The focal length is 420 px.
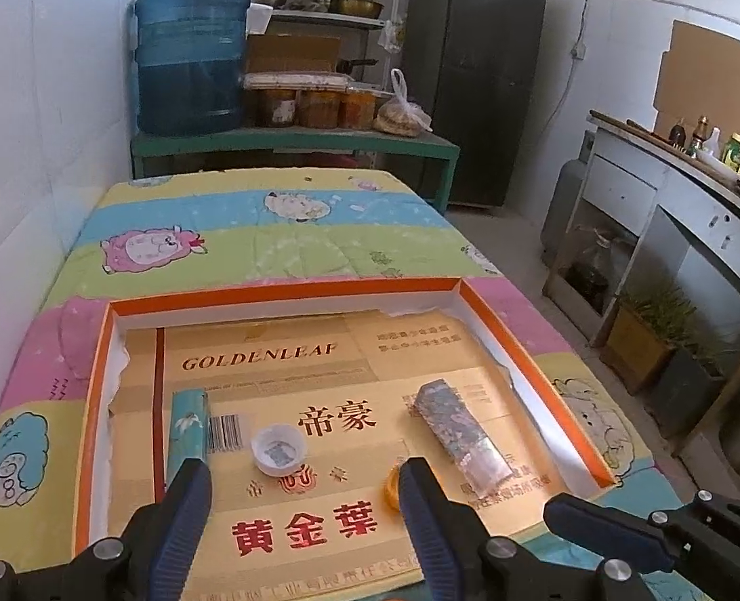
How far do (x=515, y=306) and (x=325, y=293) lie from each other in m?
0.211

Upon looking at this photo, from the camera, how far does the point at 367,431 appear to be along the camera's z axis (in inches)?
9.81

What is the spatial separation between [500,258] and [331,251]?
1513 millimetres

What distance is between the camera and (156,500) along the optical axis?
181 millimetres

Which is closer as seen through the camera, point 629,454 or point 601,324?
point 629,454

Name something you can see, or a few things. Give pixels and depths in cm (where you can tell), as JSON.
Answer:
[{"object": "orange-rimmed shallow box", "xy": [95, 428], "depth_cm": 19.0}, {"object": "teal tube", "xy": [188, 428], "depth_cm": 21.1}, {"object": "long patterned box", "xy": [454, 428], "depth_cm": 24.0}, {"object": "blue water jug", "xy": [190, 61]}, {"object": "white cap", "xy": [278, 448], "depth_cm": 21.8}, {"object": "dark fridge", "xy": [474, 76], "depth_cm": 180.4}]

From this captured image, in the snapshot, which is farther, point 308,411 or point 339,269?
point 339,269

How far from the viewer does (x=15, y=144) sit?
259 mm

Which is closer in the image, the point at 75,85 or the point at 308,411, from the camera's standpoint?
the point at 308,411

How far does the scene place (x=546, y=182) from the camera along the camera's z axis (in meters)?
2.114

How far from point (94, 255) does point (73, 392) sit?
0.213 meters

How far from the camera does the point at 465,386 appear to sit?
298mm

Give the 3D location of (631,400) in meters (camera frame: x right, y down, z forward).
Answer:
(0.884, 0.291, 1.160)

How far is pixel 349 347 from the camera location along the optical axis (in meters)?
0.315

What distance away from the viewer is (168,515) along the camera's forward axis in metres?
0.078

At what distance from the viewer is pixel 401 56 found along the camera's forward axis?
1.885m

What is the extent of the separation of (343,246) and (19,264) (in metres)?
0.339

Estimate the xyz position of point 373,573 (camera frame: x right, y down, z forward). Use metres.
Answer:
(0.006, 0.134, 0.175)
